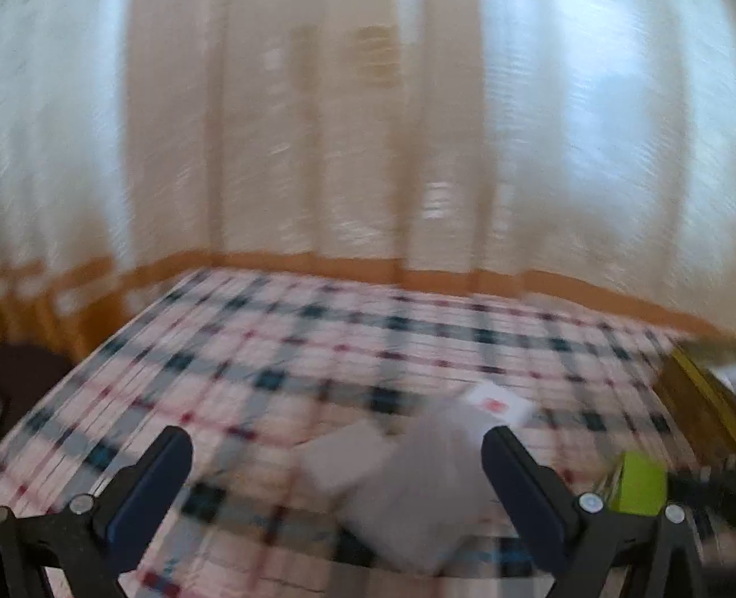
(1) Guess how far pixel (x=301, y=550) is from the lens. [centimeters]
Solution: around 13.1 centimeters
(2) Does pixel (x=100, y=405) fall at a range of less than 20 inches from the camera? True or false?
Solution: true
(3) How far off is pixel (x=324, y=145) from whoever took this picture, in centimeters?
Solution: around 34.2 centimeters
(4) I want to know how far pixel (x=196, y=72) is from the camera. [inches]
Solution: around 11.7 inches
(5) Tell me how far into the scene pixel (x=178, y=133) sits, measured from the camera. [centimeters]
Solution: around 32.8 centimeters
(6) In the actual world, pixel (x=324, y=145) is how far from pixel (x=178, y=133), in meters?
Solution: around 0.174 meters
